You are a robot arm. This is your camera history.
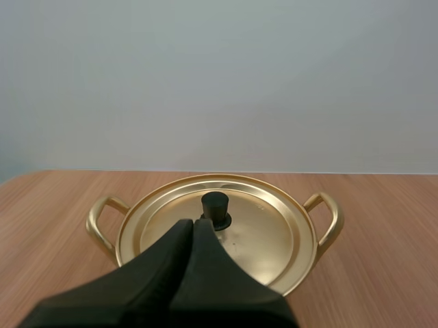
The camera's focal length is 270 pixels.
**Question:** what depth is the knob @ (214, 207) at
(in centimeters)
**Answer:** Looks like 21.3 cm.

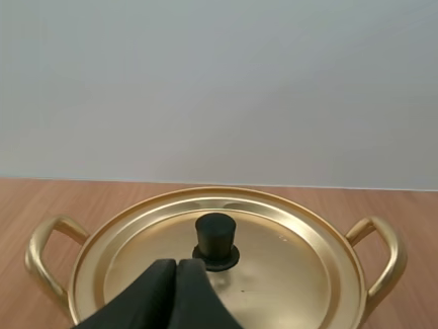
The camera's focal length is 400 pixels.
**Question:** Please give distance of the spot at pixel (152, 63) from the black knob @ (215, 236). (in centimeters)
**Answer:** Roughly 22.2 cm in a straight line.

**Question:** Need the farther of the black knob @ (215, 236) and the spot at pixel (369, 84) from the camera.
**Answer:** That's the spot at pixel (369, 84).

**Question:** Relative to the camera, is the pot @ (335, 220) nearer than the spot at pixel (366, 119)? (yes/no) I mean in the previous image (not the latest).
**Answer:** yes

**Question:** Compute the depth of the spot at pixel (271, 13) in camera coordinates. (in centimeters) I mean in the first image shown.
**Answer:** It's 32.3 cm away.

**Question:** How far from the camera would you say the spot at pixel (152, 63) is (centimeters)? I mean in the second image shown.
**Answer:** About 37.8 cm from the camera.

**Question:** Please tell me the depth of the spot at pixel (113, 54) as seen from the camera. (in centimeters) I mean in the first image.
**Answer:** The camera is 35.0 cm from the spot at pixel (113, 54).

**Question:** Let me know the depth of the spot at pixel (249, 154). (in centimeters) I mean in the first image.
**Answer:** I'd estimate 43.0 cm.

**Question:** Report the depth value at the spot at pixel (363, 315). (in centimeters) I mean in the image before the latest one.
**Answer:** The spot at pixel (363, 315) sits about 23.1 cm away.

